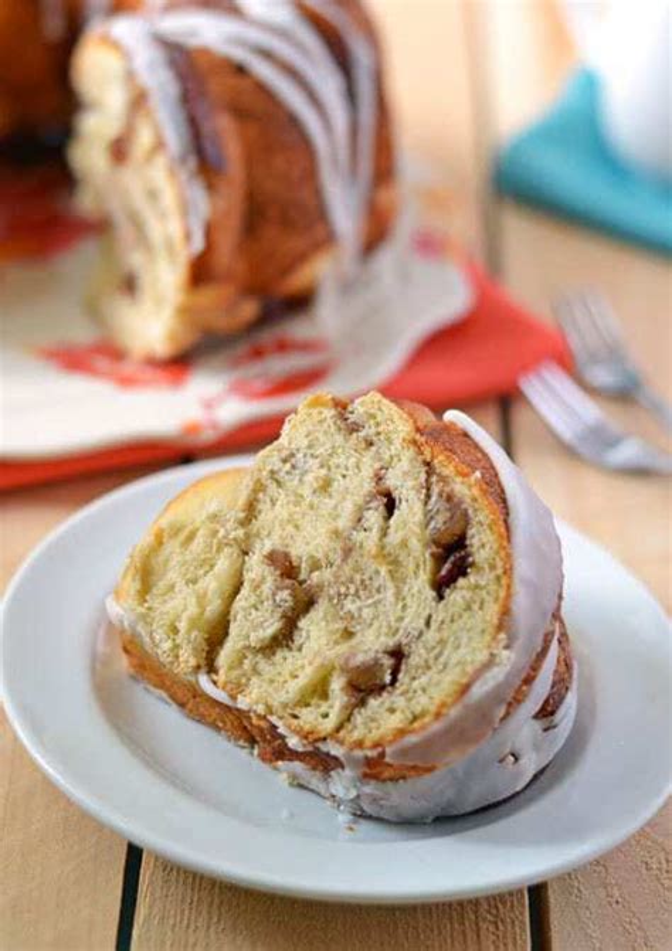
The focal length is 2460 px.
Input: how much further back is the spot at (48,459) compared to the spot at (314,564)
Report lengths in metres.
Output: 0.200 m behind.
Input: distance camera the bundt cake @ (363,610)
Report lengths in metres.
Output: Depth: 0.655 m.
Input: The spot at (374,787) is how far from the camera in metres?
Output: Depth: 0.640 m.
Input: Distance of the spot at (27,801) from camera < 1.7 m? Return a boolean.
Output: True
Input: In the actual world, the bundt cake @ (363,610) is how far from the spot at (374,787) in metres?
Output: Close to 0.048 m.
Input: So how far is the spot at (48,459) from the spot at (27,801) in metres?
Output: About 0.203 m apart.
